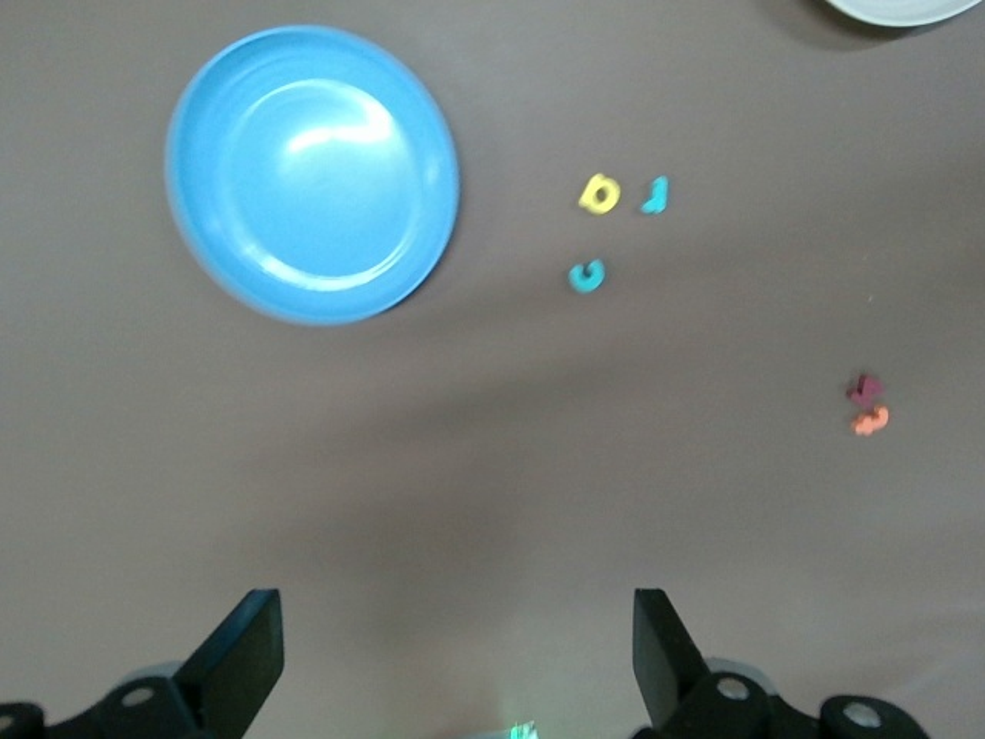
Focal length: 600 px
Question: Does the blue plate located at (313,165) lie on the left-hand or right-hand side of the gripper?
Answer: left

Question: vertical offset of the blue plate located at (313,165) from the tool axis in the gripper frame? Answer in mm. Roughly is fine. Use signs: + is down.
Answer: -191

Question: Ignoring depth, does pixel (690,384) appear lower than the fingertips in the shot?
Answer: no

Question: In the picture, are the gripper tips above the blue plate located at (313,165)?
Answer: no

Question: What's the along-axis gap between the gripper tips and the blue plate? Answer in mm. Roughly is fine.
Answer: 283

